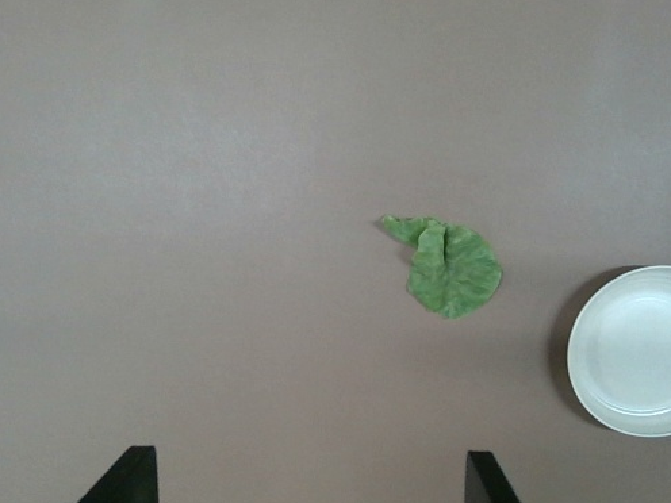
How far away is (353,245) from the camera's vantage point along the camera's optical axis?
609 mm

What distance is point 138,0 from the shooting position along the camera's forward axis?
1.974 ft

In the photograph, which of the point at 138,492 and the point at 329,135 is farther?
the point at 329,135

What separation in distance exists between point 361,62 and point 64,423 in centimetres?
56.6

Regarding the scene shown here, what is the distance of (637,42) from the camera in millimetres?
573

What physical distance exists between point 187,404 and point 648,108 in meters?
0.634

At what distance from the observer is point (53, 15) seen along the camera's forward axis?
0.609 m

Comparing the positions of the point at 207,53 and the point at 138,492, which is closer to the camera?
the point at 138,492

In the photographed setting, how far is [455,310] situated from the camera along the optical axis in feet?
1.982

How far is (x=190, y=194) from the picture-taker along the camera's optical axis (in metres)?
0.615

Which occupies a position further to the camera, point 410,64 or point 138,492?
point 410,64

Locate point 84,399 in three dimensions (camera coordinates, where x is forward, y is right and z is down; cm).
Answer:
(64.3, -31.1, 18.4)

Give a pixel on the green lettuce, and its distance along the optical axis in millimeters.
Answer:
(449, 262), 596 millimeters

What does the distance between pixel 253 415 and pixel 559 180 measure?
1.484ft

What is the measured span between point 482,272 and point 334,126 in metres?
0.235

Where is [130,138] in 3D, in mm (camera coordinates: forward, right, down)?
(615, -236, -130)

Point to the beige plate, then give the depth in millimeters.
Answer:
[658, 350], 589 millimeters

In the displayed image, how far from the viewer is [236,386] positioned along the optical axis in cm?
63.1

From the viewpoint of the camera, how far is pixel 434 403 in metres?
0.617
